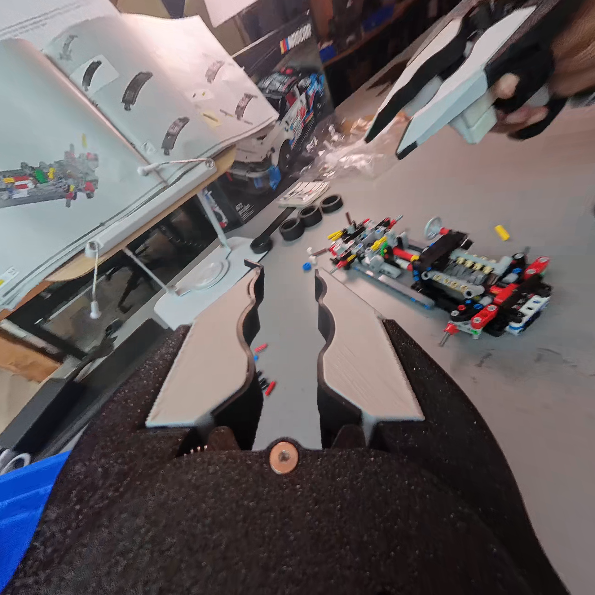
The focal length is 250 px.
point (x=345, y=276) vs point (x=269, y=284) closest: point (x=345, y=276)
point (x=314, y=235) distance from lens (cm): 43.7
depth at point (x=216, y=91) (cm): 39.9
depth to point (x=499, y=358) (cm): 19.9
